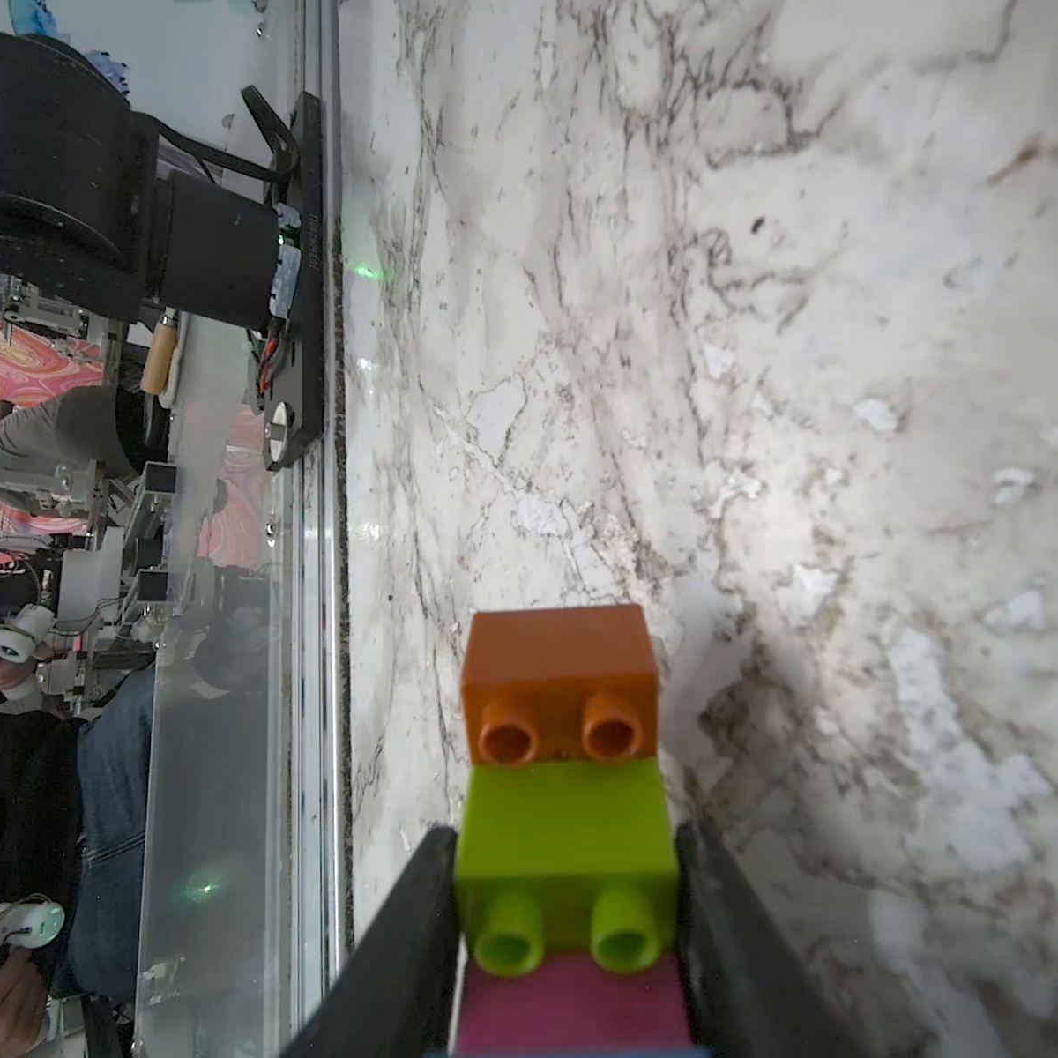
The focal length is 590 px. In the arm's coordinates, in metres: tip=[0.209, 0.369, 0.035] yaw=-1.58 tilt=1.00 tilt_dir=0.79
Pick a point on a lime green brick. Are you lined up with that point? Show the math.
Lime green brick: at (567, 853)
Where the gripper would land if it went straight down: (678, 823)
Gap right in the picture ≈ 0.013 m (measured in the arm's xy plane; from this camera angle, the point appears left of the landing spot)
Gap up in the picture ≈ 0.006 m (measured in the arm's xy plane; from this camera angle, the point appears below the landing spot)
Picture right, in the arm's axes = (cos(yaw), sin(yaw)) = (cos(-1.58), sin(-1.58)) = (-0.009, -1.000)
Picture up, in the arm's axes = (-sin(yaw), cos(yaw)) = (1.000, -0.009)
Move = gap right × picture right + gap up × picture up = 0.013 × (-0.009, -1.000) + 0.006 × (1.000, -0.009) = (0.006, -0.013) m
Target = tip + move = (0.209, 0.369) + (0.006, -0.013) = (0.215, 0.356) m
Distance to move = √(0.006² + (-0.013)²) = 0.014 m
Lined up (within 0.02 m)? 0.014 < 0.02, so yes
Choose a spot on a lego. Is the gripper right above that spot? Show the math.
Lego: at (561, 670)
Where the gripper would land if it went straight down: (678, 823)
Gap right in the picture ≈ 0.007 m (measured in the arm's xy plane; from this camera angle, the point appears left of the landing spot)
Gap up in the picture ≈ 0.028 m
Picture right, in the arm's axes = (cos(yaw), sin(yaw)) = (cos(-1.58), sin(-1.58)) = (-0.009, -1.000)
Picture up, in the arm's axes = (-sin(yaw), cos(yaw)) = (1.000, -0.009)
Move = gap right × picture right + gap up × picture up = 0.007 × (-0.009, -1.000) + 0.028 × (1.000, -0.009) = (0.028, -0.007) m
Target = tip + move = (0.209, 0.369) + (0.028, -0.007) = (0.237, 0.362) m
Distance to move = √(0.028² + (-0.007)²) = 0.029 m
Lined up (within 0.02 m)? 0.029 ≥ 0.02, so no
